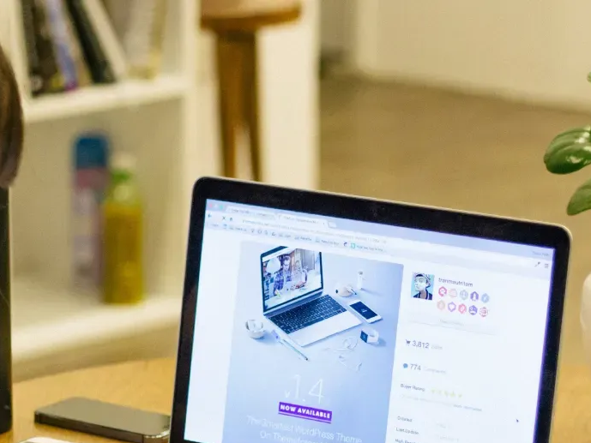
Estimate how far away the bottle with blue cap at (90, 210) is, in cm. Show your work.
Edges: (92, 131), (86, 289)
Real size ≈ 23.4 cm
Size in the image = √((92 - 86)² + (289 - 131)²) = 158 px
Focal length ≈ 2550 px
Distance from the camera = focal length × real size / size in the image = 2550 × 23.4 / 158 = 377.7 cm
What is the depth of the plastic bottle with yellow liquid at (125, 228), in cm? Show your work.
Edges: (123, 153), (122, 304)
Real size ≈ 22.2 cm
Size in the image = √((123 - 122)² + (304 - 153)²) = 151 px
Distance from the camera = focal length × real size / size in the image = 2550 × 22.2 / 151 = 374.9 cm
